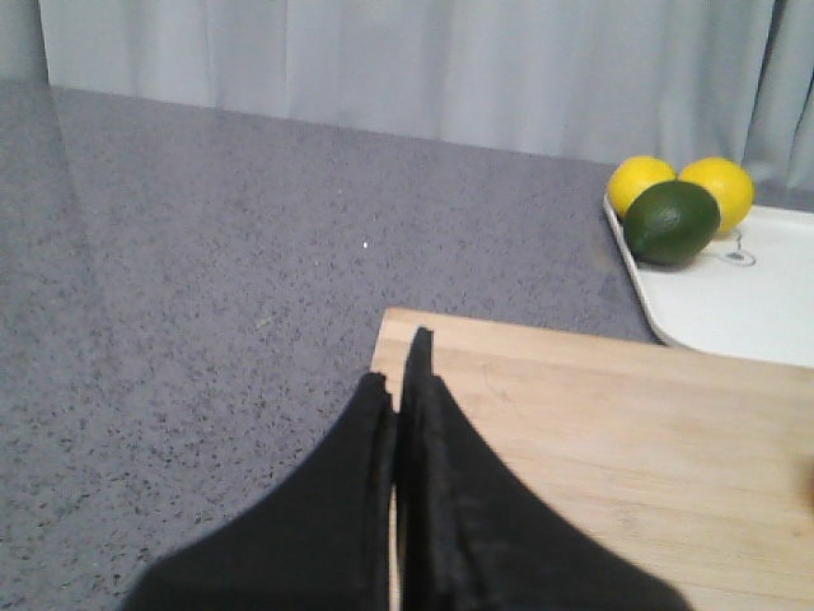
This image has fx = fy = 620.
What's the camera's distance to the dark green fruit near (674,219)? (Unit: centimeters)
48.7 cm

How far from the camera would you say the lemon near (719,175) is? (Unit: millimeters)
554 mm

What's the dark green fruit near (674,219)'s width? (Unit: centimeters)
7.4 cm

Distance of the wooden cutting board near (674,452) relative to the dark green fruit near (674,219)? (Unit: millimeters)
225 mm

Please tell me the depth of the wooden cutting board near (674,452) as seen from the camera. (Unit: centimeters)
32.2 cm

